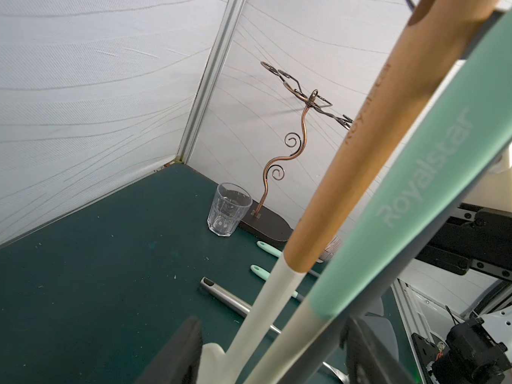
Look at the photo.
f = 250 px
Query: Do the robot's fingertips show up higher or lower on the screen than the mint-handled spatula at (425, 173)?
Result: lower
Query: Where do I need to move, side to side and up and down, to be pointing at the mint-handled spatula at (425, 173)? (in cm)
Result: right by 4.0 cm; up by 6.1 cm
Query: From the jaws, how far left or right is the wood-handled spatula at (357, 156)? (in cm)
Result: right by 2.6 cm
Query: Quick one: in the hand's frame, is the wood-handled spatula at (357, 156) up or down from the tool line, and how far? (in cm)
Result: up by 6.1 cm
